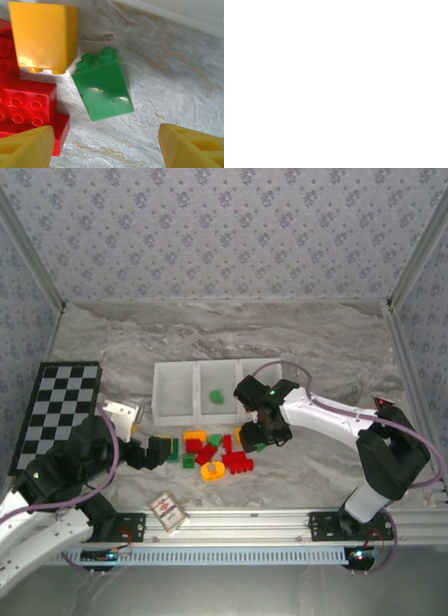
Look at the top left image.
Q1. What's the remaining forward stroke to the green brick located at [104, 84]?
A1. Approximately 16 millimeters.

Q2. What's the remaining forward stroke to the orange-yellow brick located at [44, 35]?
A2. Approximately 20 millimeters.

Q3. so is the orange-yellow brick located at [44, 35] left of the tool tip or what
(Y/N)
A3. Y

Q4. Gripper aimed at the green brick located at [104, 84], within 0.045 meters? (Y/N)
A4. Y

